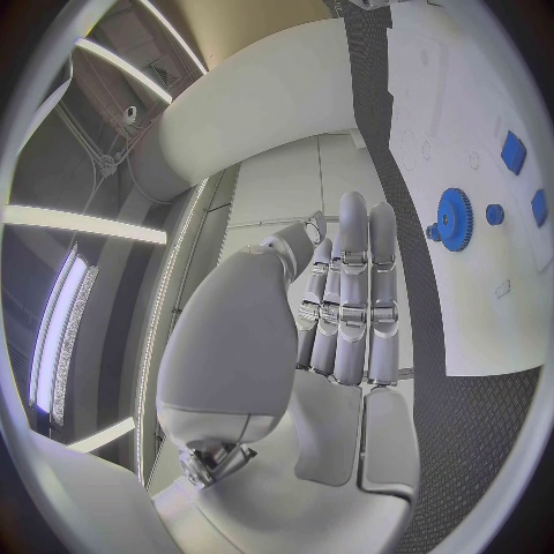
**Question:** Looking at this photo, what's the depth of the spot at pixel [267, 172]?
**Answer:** 1.41 meters

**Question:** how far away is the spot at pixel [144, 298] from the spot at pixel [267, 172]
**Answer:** 1.59 meters

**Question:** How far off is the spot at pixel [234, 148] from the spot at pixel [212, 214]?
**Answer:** 0.91 meters

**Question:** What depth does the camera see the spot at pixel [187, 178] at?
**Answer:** 1.29 meters

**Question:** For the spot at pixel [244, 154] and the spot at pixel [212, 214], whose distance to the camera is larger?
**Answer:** The spot at pixel [212, 214]

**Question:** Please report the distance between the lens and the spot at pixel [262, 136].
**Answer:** 1.07 meters

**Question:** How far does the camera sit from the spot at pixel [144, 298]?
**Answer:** 1.22 meters

